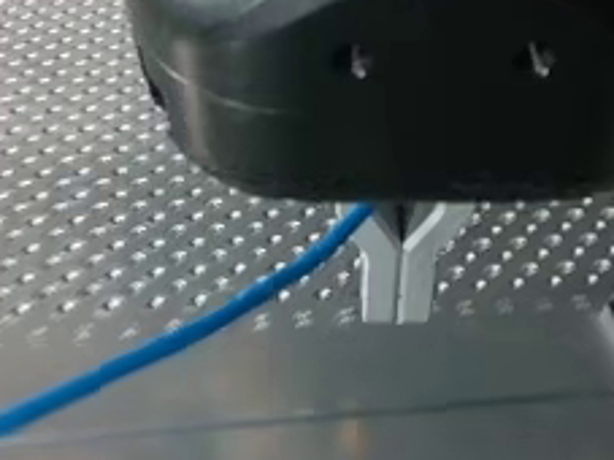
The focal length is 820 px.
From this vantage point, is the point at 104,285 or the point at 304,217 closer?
the point at 104,285

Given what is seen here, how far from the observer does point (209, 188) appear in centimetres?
45.4

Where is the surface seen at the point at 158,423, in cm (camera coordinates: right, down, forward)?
(-6.1, 8.0, 33.8)

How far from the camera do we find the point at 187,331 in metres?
0.38

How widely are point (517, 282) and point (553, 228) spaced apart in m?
0.05

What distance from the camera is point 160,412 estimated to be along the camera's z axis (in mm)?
342

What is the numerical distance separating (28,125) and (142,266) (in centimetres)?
13.8

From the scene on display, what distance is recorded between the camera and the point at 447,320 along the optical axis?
1.279 feet

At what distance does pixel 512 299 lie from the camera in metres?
0.40

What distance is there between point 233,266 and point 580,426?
0.586ft

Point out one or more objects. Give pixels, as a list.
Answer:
- blue cable (50, 401)

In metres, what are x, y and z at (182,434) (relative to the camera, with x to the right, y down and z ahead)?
(-0.051, 0.083, 0.335)

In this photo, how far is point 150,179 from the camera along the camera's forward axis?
0.46m

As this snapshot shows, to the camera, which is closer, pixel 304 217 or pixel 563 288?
pixel 563 288

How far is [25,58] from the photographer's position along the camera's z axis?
541mm

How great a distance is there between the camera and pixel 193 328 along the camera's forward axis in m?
0.38

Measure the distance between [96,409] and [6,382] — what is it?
4.1cm

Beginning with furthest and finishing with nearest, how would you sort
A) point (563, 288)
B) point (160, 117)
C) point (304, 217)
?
1. point (160, 117)
2. point (304, 217)
3. point (563, 288)
